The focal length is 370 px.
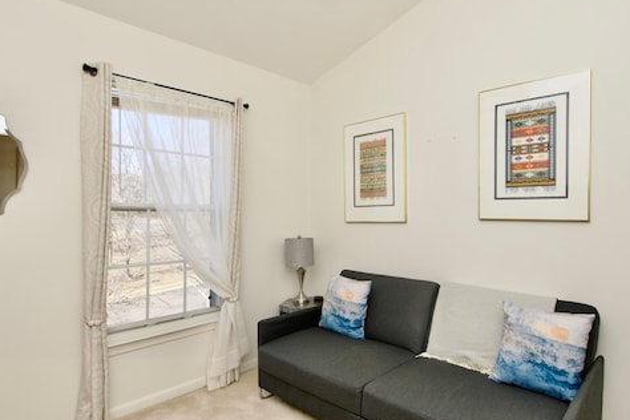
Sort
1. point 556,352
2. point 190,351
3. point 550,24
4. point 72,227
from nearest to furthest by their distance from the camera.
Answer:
point 556,352 → point 550,24 → point 72,227 → point 190,351

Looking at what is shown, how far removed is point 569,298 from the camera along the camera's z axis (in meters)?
1.99

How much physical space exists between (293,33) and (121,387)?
9.20ft

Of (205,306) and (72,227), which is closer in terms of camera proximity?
(72,227)

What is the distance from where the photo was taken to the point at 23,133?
90.7 inches

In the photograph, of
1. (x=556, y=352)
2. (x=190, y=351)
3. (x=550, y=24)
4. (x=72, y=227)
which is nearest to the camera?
(x=556, y=352)

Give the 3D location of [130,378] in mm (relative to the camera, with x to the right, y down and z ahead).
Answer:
(-1223, 1133, 2681)

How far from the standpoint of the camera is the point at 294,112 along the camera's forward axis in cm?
358

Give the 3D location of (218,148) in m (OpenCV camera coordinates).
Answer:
(-0.74, -0.49, 3.00)

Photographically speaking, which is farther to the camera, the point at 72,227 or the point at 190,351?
the point at 190,351

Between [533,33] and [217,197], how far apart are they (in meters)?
2.46

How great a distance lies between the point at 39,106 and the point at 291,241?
1919 millimetres

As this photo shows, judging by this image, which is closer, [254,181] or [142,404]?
[142,404]

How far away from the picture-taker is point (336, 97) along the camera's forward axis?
11.2 ft

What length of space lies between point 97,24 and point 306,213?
2.14 m

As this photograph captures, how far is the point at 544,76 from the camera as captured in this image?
6.75 feet

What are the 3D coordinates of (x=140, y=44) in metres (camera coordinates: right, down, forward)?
(-1.19, -1.14, 2.68)

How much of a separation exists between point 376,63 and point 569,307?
2261 mm

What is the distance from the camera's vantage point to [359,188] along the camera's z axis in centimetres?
320

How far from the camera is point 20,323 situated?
2.31 m

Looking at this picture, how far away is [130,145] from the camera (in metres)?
2.65

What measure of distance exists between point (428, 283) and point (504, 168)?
94cm

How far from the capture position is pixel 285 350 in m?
2.57
